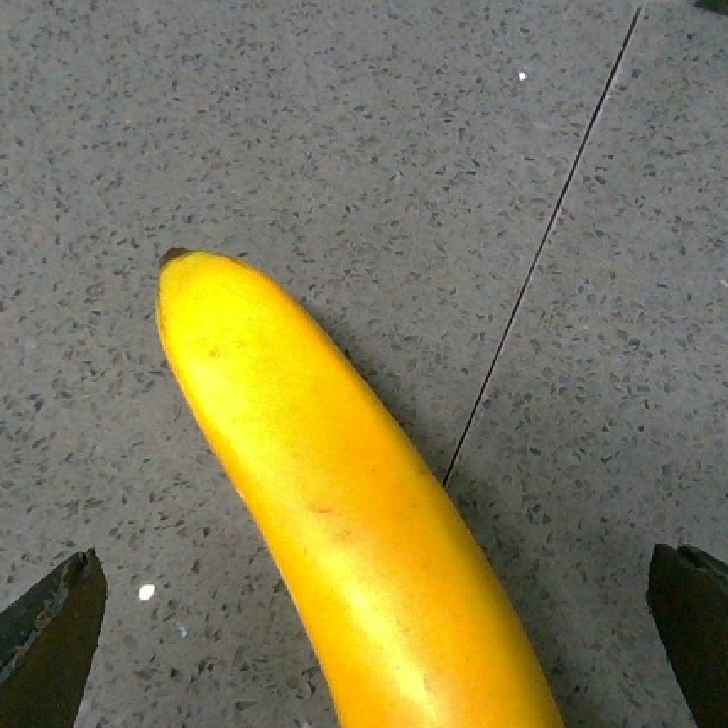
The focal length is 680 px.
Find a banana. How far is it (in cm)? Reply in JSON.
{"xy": [446, 710], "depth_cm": 10.5}
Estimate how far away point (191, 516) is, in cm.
15.7
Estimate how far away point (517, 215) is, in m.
0.187
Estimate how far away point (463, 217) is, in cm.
18.7
